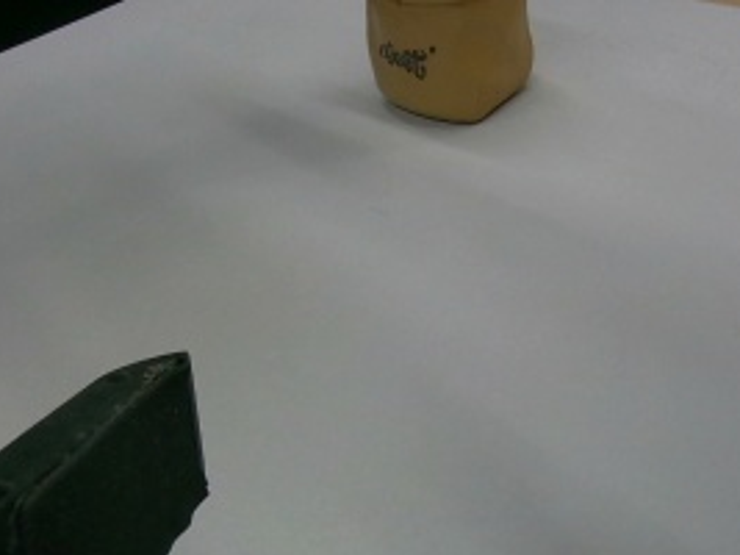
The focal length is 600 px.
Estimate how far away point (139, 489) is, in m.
0.074
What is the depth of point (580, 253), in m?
0.226
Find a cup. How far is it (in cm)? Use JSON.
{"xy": [447, 54], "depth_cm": 27.4}
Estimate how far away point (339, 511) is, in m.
0.171
